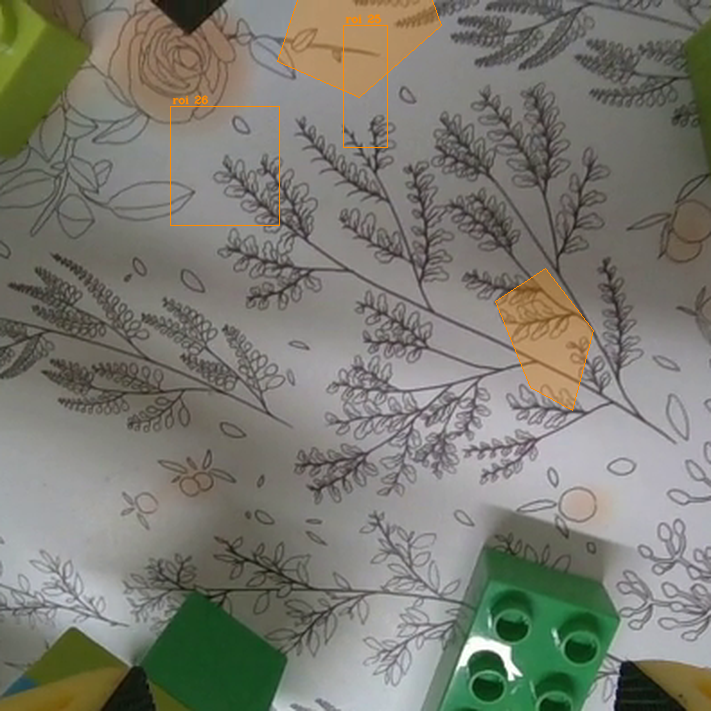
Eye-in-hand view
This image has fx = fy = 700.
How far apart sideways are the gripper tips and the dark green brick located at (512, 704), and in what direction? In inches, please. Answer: Roughly 1.2 inches right for the dark green brick located at (512, 704).
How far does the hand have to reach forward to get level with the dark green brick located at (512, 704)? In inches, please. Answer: Approximately 2.0 inches.
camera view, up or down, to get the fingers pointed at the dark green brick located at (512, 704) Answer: The gripper should go down.
